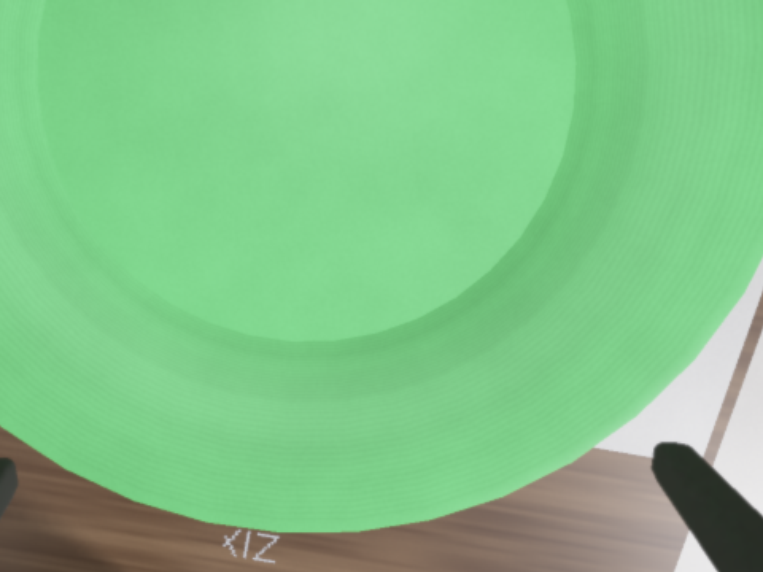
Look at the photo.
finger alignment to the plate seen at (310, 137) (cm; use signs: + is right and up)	0, 3
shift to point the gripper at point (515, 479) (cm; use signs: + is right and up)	4, -4
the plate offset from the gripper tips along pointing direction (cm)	7
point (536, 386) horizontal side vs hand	right
